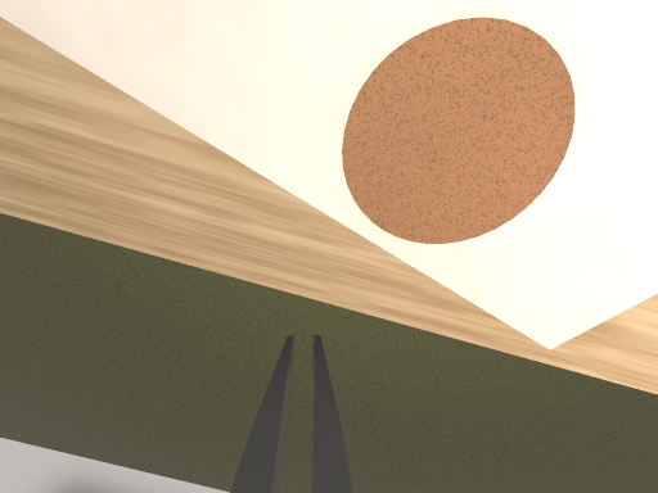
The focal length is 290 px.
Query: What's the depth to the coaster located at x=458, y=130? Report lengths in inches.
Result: 4.3 inches
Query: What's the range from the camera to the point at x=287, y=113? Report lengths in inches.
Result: 4.6 inches
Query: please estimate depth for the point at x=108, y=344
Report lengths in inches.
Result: 74.2 inches
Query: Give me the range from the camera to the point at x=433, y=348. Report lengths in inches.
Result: 60.4 inches
